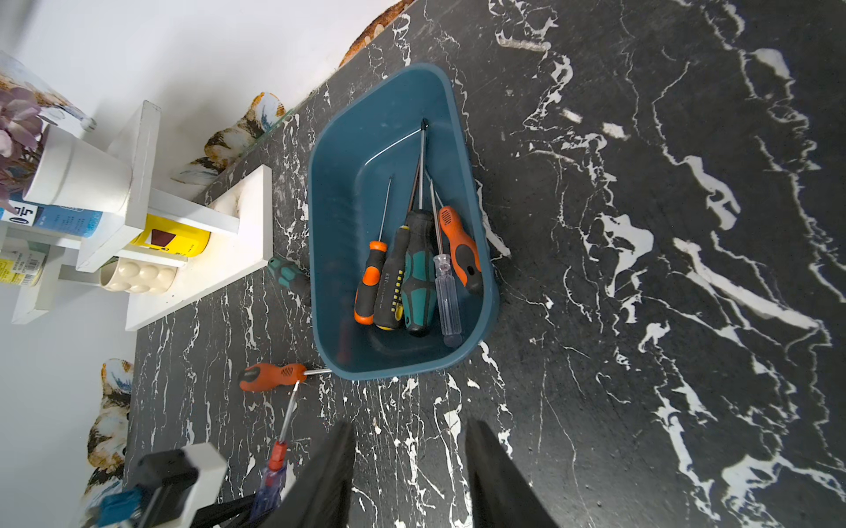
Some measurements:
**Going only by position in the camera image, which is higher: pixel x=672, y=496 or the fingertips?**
the fingertips

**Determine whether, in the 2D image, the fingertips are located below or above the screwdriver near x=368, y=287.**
below

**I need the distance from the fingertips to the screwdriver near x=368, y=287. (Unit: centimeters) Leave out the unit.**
20.4

